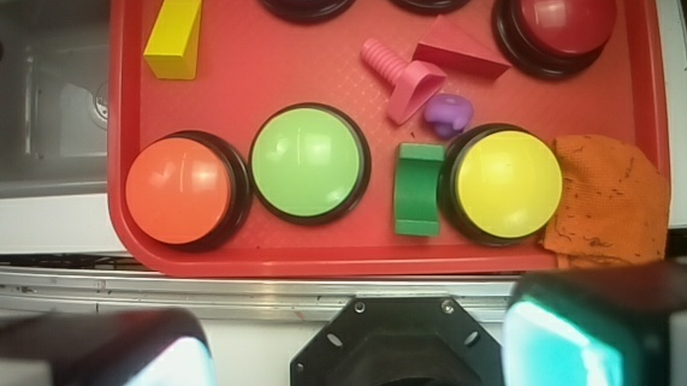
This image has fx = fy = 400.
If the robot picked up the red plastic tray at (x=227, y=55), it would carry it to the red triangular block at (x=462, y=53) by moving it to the right in the frame.
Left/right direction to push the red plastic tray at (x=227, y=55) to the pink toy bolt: right.
